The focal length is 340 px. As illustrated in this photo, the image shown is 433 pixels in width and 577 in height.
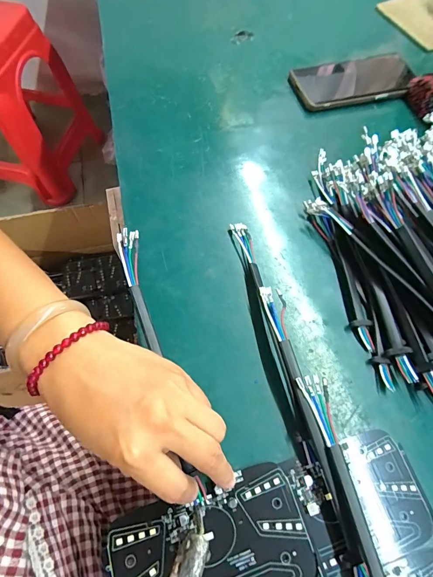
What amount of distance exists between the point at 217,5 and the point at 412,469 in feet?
2.133

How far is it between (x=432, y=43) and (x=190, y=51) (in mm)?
371

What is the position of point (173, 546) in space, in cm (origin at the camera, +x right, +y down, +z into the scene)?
(-2.9, 17.3, 22.8)

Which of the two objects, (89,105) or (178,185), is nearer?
(178,185)

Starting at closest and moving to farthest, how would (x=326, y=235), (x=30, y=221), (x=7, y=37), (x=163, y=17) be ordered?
(x=326, y=235) < (x=163, y=17) < (x=30, y=221) < (x=7, y=37)

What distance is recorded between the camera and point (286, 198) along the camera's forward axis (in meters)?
0.368

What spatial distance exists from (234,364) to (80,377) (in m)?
0.127

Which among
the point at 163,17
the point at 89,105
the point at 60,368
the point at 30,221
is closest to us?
the point at 60,368

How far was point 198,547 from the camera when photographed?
0.202m

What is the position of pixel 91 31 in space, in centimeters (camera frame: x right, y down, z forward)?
(-46.7, -96.4, 126.7)

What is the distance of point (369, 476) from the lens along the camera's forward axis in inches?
9.93

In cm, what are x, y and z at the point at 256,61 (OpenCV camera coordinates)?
(5.5, -31.7, 47.1)

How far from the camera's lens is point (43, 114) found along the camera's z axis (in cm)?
136.5

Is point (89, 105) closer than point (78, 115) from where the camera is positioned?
No

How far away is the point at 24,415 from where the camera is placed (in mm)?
401

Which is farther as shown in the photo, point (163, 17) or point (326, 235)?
point (163, 17)

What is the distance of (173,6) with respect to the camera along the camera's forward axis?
0.512 metres

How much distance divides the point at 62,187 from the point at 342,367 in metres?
1.268

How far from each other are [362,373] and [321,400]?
0.059 m

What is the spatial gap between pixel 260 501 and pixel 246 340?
11.9cm

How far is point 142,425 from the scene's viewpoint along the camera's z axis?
183mm

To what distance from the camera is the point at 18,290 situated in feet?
0.770

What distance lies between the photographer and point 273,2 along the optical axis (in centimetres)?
53.2
